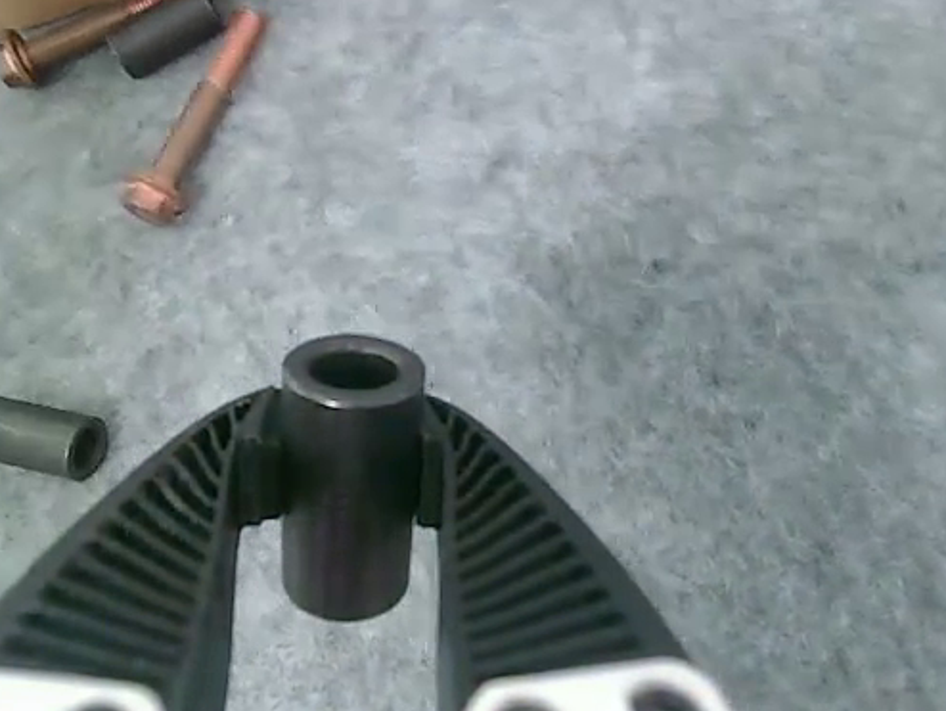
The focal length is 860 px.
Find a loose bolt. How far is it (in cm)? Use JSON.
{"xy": [196, 115], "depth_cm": 26.5}
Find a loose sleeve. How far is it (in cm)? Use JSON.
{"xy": [35, 435], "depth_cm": 23.6}
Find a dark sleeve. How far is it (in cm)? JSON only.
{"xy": [347, 485], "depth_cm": 11.8}
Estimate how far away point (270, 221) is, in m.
0.26
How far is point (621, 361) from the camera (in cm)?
22.2
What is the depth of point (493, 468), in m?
0.11
